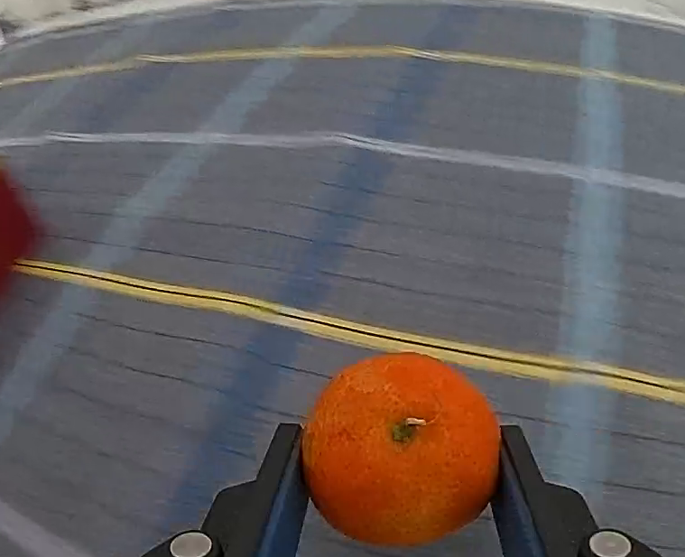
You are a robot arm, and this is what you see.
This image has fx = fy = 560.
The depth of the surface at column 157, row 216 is 25.6 cm.
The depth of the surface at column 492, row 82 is 29.7 cm.
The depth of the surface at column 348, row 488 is 9.6 cm.
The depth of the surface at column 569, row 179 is 22.8 cm.
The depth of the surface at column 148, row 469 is 16.4 cm.
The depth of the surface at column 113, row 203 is 27.2 cm.
